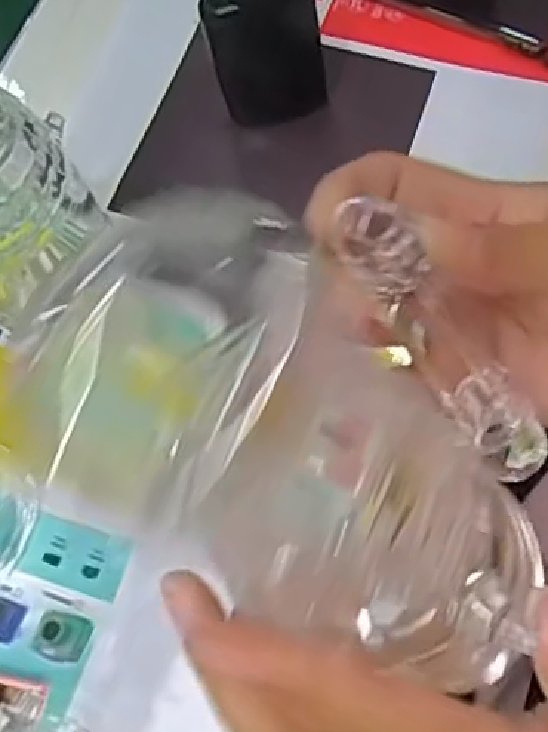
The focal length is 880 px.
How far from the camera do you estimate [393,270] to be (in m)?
0.23

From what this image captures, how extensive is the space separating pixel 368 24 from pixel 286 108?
0.285 ft

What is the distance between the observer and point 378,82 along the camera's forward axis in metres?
0.50

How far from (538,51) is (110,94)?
27.6 cm

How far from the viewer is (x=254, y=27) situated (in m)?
0.42

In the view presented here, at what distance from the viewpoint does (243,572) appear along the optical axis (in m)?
0.21

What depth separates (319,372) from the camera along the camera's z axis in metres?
0.23

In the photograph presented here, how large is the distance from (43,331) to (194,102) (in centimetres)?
14.8

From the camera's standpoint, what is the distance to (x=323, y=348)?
23.2cm

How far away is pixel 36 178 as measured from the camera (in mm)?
364

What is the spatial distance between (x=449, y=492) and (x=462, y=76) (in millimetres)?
344

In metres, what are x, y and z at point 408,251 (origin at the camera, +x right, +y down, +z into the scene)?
(0.035, -0.030, 0.225)

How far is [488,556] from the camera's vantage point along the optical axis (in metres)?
0.21

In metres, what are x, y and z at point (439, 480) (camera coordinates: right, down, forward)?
(0.041, 0.028, 0.218)

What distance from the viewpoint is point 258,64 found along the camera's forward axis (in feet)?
1.46

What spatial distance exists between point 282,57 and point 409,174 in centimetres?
22.4

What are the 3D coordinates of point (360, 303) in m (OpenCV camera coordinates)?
(0.023, -0.017, 0.229)

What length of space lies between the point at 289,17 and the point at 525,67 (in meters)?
0.15
